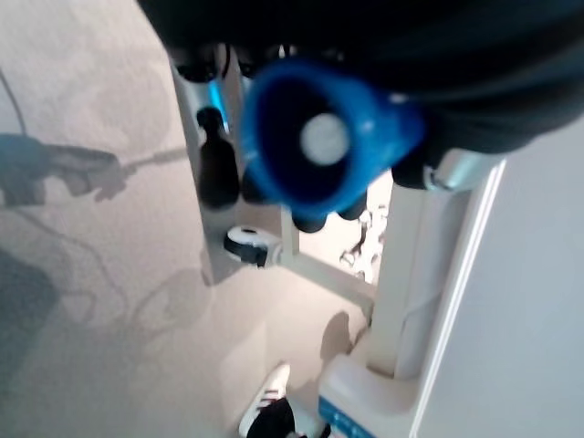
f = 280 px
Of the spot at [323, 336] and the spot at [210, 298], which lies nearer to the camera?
the spot at [210, 298]

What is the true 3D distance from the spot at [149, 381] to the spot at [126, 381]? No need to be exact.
56mm

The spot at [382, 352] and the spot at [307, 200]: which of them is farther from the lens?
the spot at [382, 352]

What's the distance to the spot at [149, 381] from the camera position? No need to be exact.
674mm

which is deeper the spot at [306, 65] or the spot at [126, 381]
the spot at [126, 381]

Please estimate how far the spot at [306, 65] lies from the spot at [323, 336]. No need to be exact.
1356mm

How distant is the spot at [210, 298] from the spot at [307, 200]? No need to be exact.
730mm

